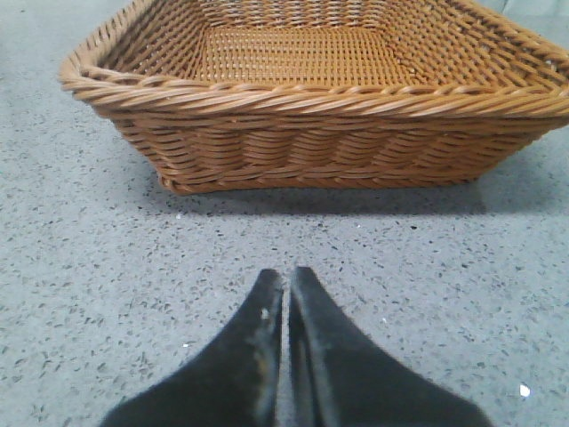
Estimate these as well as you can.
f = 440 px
The remaining forward travel before the fingers are even with the brown wicker basket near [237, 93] is 72mm.
The side of the gripper that the brown wicker basket is on is the left.
To point straight at the brown wicker basket, the robot's hand shifts in its camera picture up.
